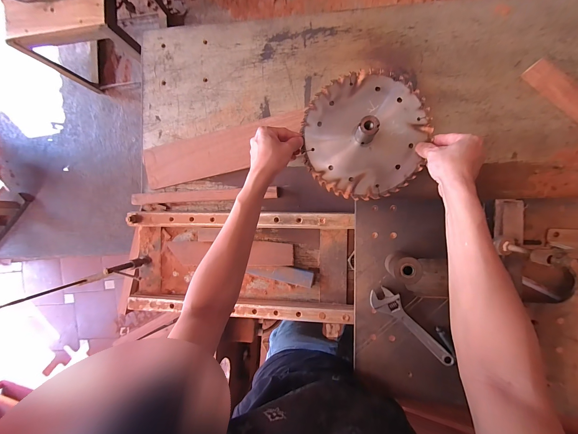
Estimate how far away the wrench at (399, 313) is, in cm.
48.4
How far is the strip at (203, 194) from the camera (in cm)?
59.4
